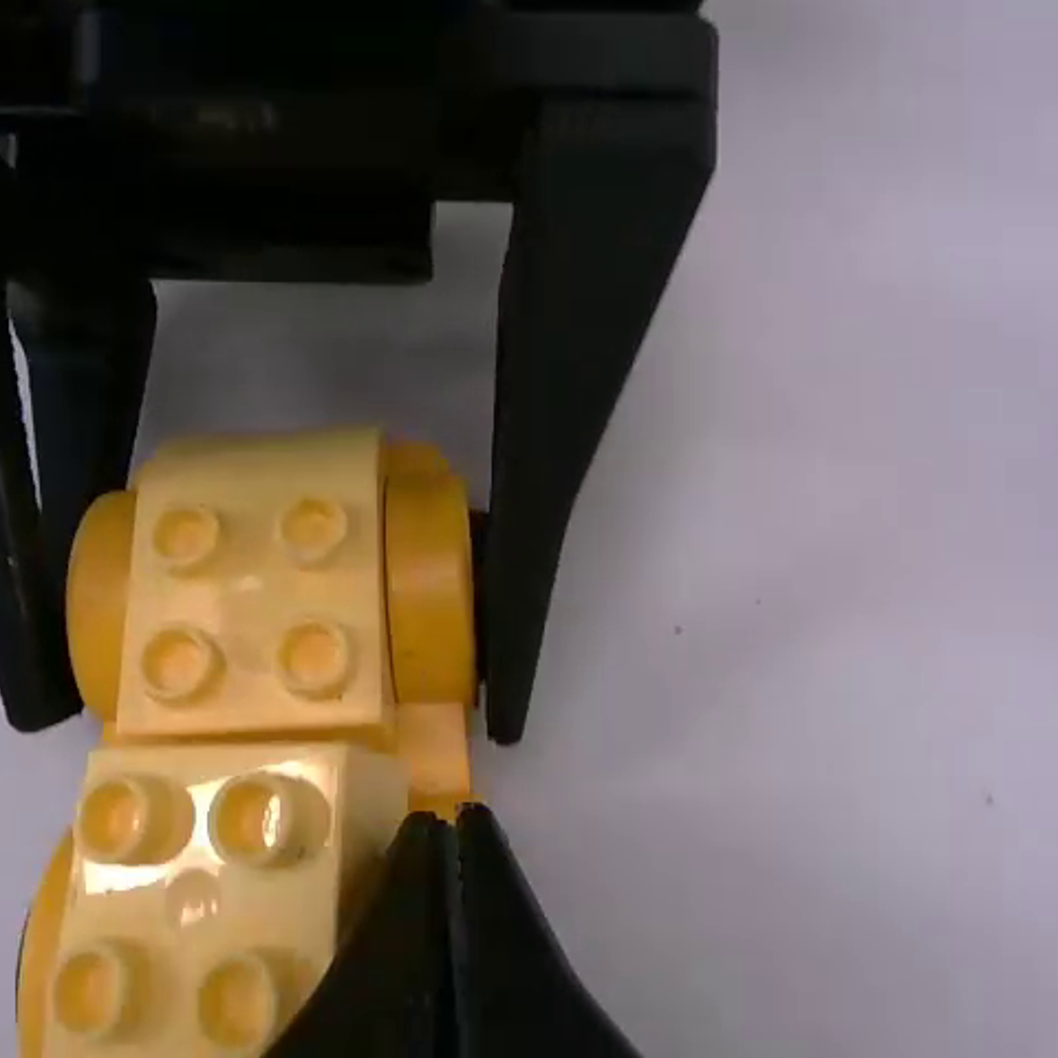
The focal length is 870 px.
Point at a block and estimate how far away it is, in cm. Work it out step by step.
Position in the image: (254, 611)
Endpoints: (128, 588), (384, 588)
Size in pixels = 384 - 128 = 256 px
Real size ~ 3.1 cm
Depth = focal length * real size / size in pixels = 870 * 3.1 / 256 = 10.5 cm
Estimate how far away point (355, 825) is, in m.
0.093
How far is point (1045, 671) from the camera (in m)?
0.139
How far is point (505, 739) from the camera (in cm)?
12.1
